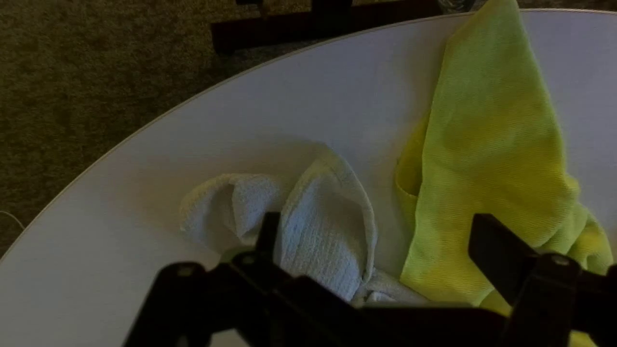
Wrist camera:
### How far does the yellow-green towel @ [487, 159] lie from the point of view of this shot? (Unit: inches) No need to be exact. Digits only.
13

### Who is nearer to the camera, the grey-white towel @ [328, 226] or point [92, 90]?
grey-white towel @ [328, 226]

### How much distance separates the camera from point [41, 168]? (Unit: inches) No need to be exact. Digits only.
44

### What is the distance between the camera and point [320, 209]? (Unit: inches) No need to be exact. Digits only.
13

